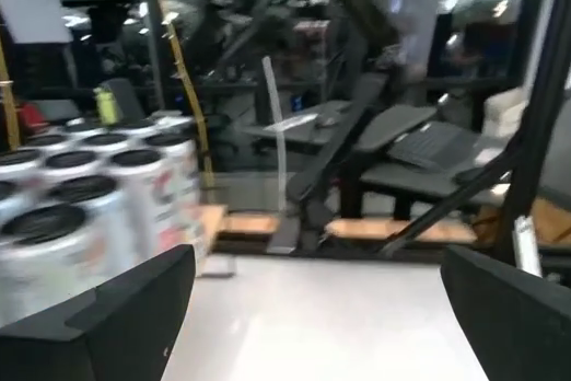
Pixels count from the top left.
<question>what's the forward distance to the cans at [60, 205] from the fingertips along the approach axis
[A] 9 cm [B] 13 cm [C] 4 cm [D] 6 cm</question>
<answer>[B] 13 cm</answer>
<question>How big is the sideways gap from the hand to the cans at [60, 205], and which way?
[A] 16 cm to the left [B] 16 cm to the right</question>
<answer>[A] 16 cm to the left</answer>
